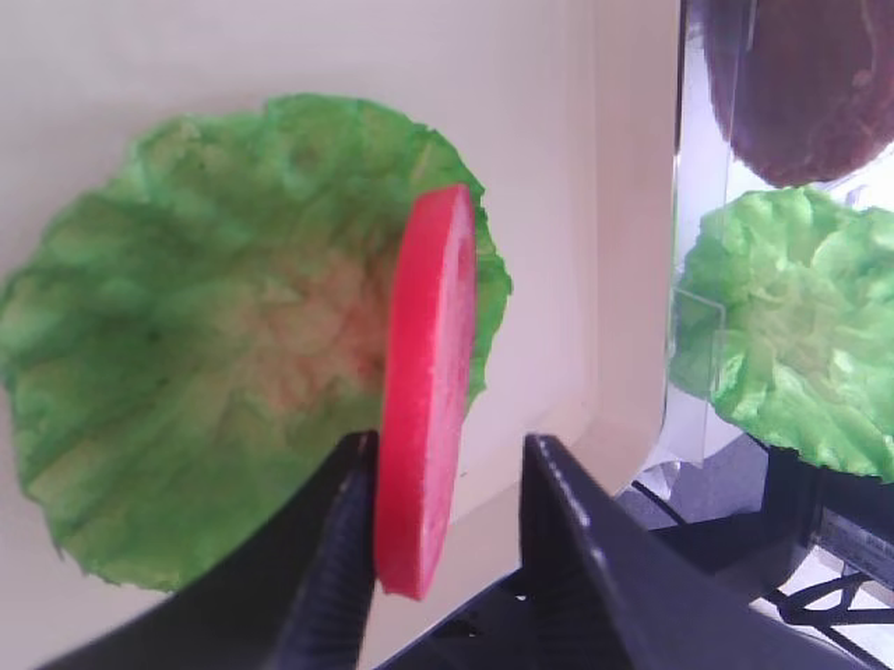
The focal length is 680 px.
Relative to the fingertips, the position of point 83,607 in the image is lower.
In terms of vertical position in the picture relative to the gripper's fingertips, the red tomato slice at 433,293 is further up.
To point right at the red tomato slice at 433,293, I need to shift 0.1 in left and 1.3 in up.
